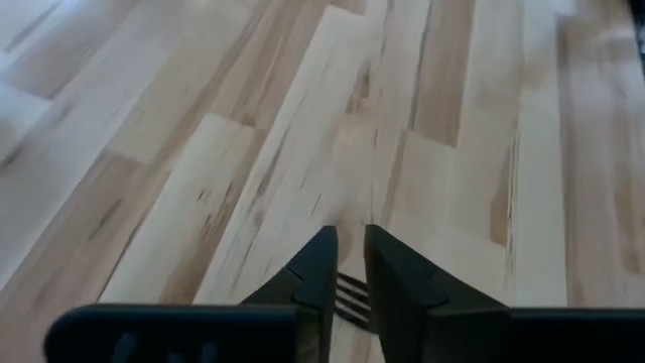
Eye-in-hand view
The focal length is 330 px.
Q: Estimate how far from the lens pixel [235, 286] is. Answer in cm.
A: 17.8 cm.
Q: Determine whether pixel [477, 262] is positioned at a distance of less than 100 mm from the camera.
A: Nope.
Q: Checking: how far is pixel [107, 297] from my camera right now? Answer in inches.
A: 6.5 in.
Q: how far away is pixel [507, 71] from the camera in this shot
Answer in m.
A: 0.289 m.
